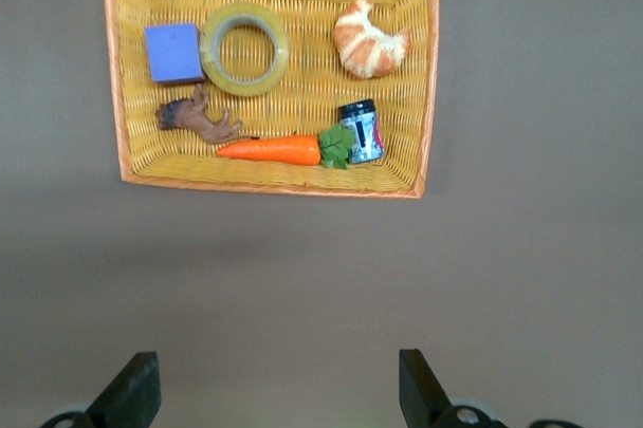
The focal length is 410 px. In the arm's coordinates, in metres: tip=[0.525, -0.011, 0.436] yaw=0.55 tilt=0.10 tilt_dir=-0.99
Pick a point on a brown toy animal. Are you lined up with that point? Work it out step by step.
Brown toy animal: at (183, 113)
Going straight down, the gripper lands at: (294, 190)
Error right in the picture: about -0.144 m
Error up in the picture: about 0.100 m
Picture right, in the arm's axes = (cos(yaw), sin(yaw)) = (cos(0.55), sin(0.55)) = (0.853, 0.523)
Picture up, in the arm's axes = (-sin(yaw), cos(yaw)) = (-0.523, 0.853)
Move = error right * picture right + error up * picture up = -0.144 * (0.853, 0.523) + 0.100 * (-0.523, 0.853) = (-0.175, 0.010) m
Target = tip + move = (0.525, -0.011) + (-0.175, 0.010) = (0.350, -0.001) m
Distance to move = sqrt((-0.175)^2 + 0.010^2) = 0.175 m
Lined up (within 0.02 m)? 0.175 >= 0.02, so no
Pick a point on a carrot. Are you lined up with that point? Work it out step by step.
Carrot: at (298, 150)
Going straight down, the gripper lands at: (294, 190)
Error right in the picture: about 0.006 m
Error up in the picture: about 0.049 m
Picture right, in the arm's axes = (cos(yaw), sin(yaw)) = (cos(0.55), sin(0.55)) = (0.853, 0.523)
Picture up, in the arm's axes = (-sin(yaw), cos(yaw)) = (-0.523, 0.853)
Move = error right * picture right + error up * picture up = 0.006 * (0.853, 0.523) + 0.049 * (-0.523, 0.853) = (-0.021, 0.045) m
Target = tip + move = (0.525, -0.011) + (-0.021, 0.045) = (0.504, 0.034) m
Distance to move = sqrt((-0.021)^2 + 0.045^2) = 0.050 m
Lined up (within 0.02 m)? 0.050 >= 0.02, so no
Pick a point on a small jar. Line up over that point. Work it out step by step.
Small jar: at (360, 115)
Going straight down, the gripper lands at: (294, 190)
Error right in the picture: about 0.088 m
Error up in the picture: about 0.093 m
Picture right, in the arm's axes = (cos(yaw), sin(yaw)) = (cos(0.55), sin(0.55)) = (0.853, 0.523)
Picture up, in the arm's axes = (-sin(yaw), cos(yaw)) = (-0.523, 0.853)
Move = error right * picture right + error up * picture up = 0.088 * (0.853, 0.523) + 0.093 * (-0.523, 0.853) = (0.026, 0.125) m
Target = tip + move = (0.525, -0.011) + (0.026, 0.125) = (0.551, 0.114) m
Distance to move = sqrt(0.026^2 + 0.125^2) = 0.128 m
Lined up before moving (within 0.02 m)? 0.128 >= 0.02, so no
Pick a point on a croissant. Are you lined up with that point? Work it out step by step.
Croissant: at (371, 53)
Going straight down, the gripper lands at: (294, 190)
Error right in the picture: about 0.100 m
Error up in the picture: about 0.170 m
Picture right, in the arm's axes = (cos(yaw), sin(yaw)) = (cos(0.55), sin(0.55)) = (0.853, 0.523)
Picture up, in the arm's axes = (-sin(yaw), cos(yaw)) = (-0.523, 0.853)
Move = error right * picture right + error up * picture up = 0.100 * (0.853, 0.523) + 0.170 * (-0.523, 0.853) = (-0.004, 0.197) m
Target = tip + move = (0.525, -0.011) + (-0.004, 0.197) = (0.521, 0.186) m
Distance to move = sqrt((-0.004)^2 + 0.197^2) = 0.197 m
Lined up (within 0.02 m)? 0.197 >= 0.02, so no
